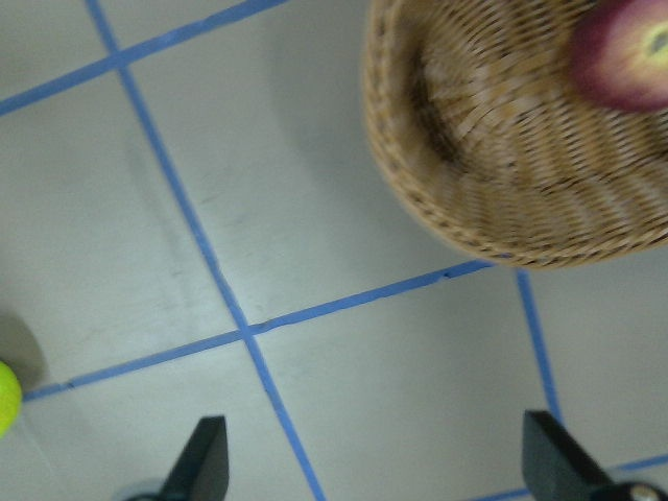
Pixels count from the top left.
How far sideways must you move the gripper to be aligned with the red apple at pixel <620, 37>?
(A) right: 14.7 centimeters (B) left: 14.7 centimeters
(A)
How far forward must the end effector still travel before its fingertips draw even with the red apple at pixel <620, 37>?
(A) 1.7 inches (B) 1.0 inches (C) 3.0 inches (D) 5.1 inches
(D)
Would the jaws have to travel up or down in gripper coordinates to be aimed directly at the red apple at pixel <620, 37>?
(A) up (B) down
(A)
